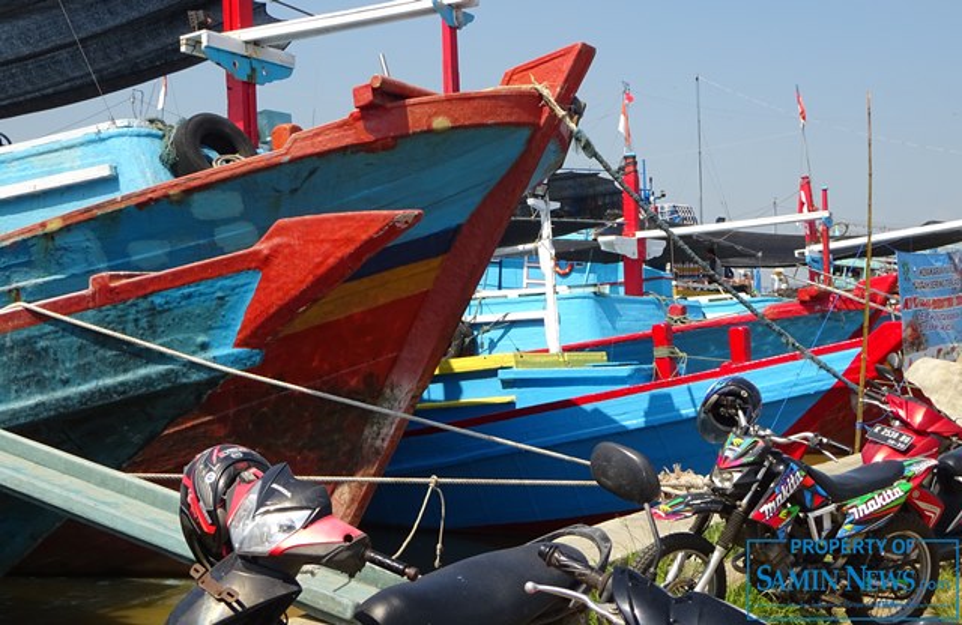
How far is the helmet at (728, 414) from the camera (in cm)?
435.9
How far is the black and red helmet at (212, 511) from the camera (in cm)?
210.5
